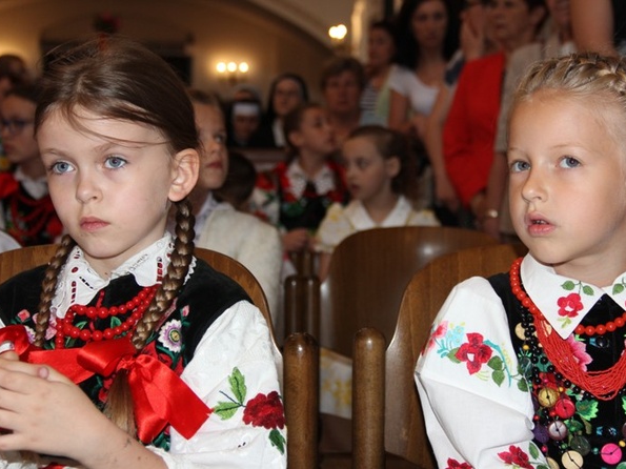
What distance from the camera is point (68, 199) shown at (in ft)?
4.20

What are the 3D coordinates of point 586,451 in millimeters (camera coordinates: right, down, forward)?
(391, 311, 1308)

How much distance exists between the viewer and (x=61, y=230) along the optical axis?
303cm

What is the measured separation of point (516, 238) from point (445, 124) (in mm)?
1024

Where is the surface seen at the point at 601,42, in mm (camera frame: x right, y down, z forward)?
(620, -413, 1968)

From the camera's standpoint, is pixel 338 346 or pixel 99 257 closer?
pixel 99 257

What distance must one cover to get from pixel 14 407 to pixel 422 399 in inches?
23.7

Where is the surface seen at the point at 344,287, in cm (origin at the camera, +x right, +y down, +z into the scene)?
(7, 12, 204)

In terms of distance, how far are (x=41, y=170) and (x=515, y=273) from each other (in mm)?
2450

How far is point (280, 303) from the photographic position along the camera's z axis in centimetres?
246

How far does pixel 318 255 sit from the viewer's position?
2.68 m

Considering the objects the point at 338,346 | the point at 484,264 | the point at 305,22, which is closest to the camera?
the point at 484,264

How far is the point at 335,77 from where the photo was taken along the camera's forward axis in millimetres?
4533

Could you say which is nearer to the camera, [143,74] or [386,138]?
[143,74]

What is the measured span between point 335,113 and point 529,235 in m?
3.31

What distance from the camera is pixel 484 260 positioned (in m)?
1.60

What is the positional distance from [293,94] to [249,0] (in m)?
7.42

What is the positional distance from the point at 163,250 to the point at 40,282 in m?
0.20

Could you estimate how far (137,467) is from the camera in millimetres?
1114

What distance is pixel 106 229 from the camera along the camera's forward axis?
1281 mm

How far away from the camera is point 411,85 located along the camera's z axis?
416 centimetres

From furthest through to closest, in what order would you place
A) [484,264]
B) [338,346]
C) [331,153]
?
[331,153] → [338,346] → [484,264]
